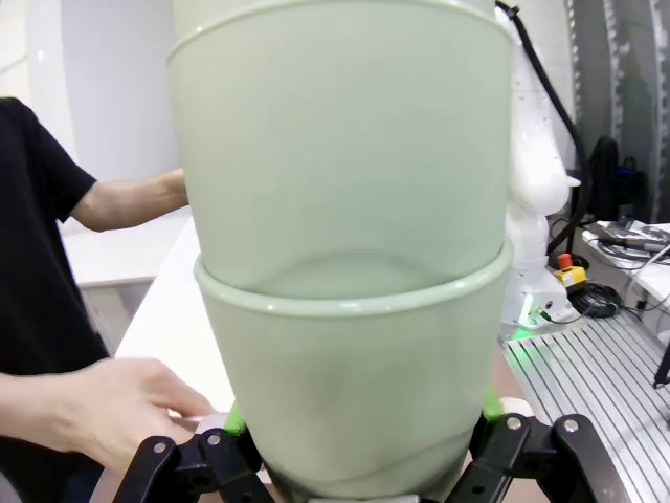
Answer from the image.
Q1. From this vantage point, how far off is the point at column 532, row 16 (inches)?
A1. 110.6 inches

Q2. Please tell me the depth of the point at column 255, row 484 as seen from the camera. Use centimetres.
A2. 8.0 centimetres

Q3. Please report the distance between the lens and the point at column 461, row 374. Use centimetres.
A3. 7.8 centimetres

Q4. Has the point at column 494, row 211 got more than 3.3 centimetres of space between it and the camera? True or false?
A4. true

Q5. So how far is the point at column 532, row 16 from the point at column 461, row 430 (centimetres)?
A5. 407.3 centimetres

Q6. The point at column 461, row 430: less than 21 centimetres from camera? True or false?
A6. true

